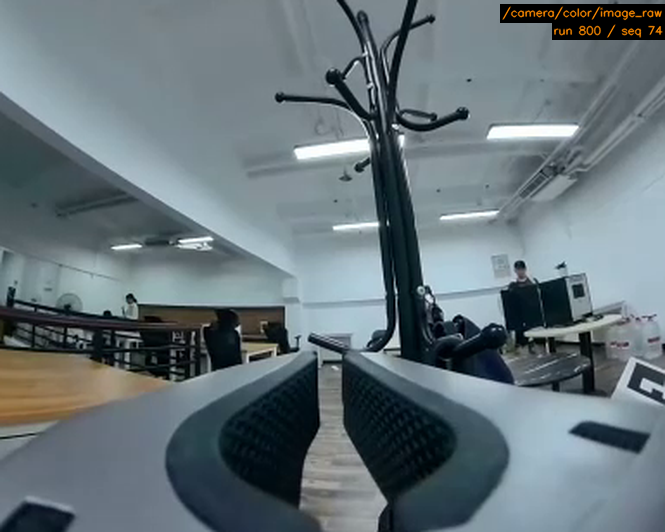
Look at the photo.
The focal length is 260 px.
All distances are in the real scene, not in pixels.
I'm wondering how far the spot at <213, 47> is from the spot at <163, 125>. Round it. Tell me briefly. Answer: Roughly 102 centimetres.
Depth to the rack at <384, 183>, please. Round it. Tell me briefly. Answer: Roughly 35 centimetres from the viewpoint.
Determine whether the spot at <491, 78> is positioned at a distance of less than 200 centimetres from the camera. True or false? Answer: false
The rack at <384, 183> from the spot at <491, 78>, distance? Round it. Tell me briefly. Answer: Close to 365 centimetres.
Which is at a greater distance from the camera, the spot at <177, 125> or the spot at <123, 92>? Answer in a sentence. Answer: The spot at <177, 125> is further away.
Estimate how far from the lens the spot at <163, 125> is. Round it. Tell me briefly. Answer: Roughly 232 centimetres.
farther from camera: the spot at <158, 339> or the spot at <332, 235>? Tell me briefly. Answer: The spot at <332, 235>, by depth.
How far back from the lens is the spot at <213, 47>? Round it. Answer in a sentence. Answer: That's 203 centimetres.
